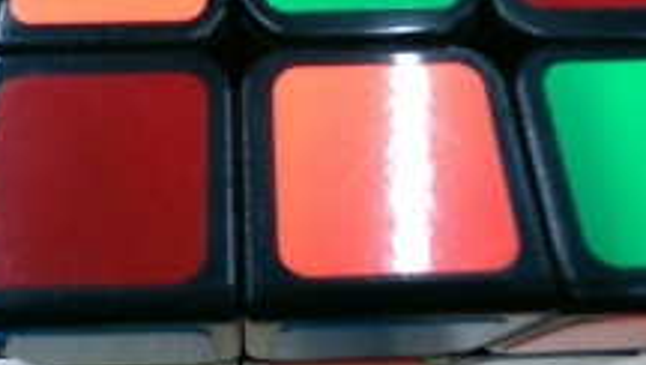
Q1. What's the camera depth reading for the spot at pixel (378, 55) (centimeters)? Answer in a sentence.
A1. In camera coordinates, the spot at pixel (378, 55) has a depth of 6.1 cm.

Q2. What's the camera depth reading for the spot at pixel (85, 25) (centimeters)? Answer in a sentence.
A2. The range from the camera to the spot at pixel (85, 25) is 5.9 cm.

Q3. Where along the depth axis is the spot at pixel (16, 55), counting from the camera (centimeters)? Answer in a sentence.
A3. The camera is separated from the spot at pixel (16, 55) by 5.8 cm.

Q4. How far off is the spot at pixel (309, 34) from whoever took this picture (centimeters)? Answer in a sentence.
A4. The distance from the camera to the spot at pixel (309, 34) is 6.1 cm.

